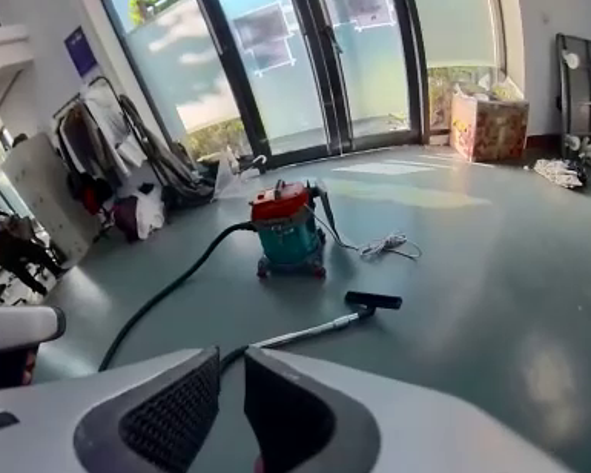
Question: What's the z-distance of the surface at (62, 272) from the camera? Report lengths in meters.
Answer: Around 1.77 meters.

Question: The surface at (261, 249) and the surface at (62, 224): which one is nearer to the camera?
Answer: That would be the surface at (261, 249).

Question: what is distance of the surface at (148, 278) to the camera
Report lengths in meters.
Answer: It's 1.37 meters away.

Question: Figure out whether the surface at (292, 138) or the surface at (270, 63) is nearer the camera.
Answer: That's the surface at (270, 63).

Question: How far back from the lens is the surface at (260, 138)? Report lengths in meters.
Answer: It's about 2.16 meters away.

Question: Distance from the surface at (260, 138) to the surface at (292, 138)? Report lengths in meters.
Answer: roughly 0.32 meters

